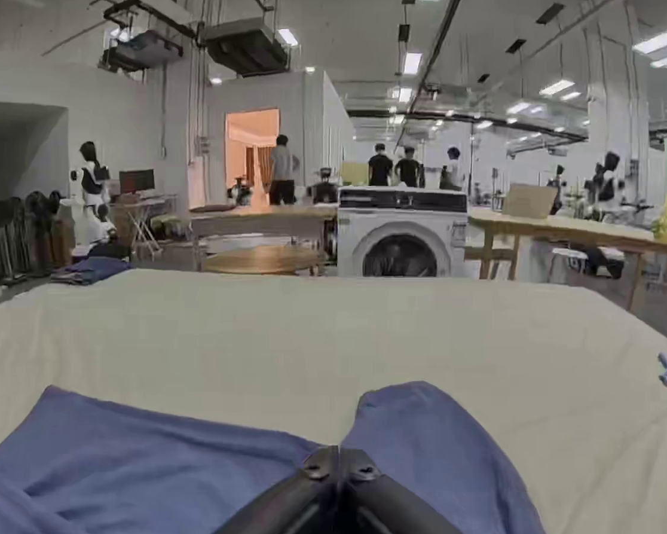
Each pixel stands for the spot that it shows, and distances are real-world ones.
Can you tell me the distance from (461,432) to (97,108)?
6.067 metres

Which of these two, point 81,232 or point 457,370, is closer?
point 457,370

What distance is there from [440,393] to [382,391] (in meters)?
0.079

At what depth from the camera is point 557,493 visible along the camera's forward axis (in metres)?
0.248

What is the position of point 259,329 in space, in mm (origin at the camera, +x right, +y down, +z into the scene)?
(-153, 127, 682)

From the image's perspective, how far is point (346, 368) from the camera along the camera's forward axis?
53.2 cm

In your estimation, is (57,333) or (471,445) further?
(57,333)

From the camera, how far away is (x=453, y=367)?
52.3 centimetres

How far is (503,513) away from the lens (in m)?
0.218

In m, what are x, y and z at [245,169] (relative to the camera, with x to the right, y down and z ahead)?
(-1.808, -2.044, 6.772)

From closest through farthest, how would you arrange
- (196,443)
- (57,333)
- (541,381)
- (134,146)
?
(196,443), (541,381), (57,333), (134,146)

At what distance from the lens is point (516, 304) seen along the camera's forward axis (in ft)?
2.707

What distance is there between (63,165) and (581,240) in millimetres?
5779

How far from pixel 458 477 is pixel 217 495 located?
0.233m

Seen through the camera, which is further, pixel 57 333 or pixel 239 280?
pixel 239 280

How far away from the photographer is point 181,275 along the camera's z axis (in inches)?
43.50

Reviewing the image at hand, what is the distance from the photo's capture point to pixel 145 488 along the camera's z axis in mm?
254

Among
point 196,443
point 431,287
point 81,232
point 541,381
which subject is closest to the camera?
point 196,443

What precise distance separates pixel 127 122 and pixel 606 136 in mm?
8452

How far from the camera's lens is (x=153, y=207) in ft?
16.802

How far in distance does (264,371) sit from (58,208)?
4.817 m

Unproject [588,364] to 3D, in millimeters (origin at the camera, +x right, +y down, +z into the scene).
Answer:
(479, 171, 501)

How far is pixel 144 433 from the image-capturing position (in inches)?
12.94
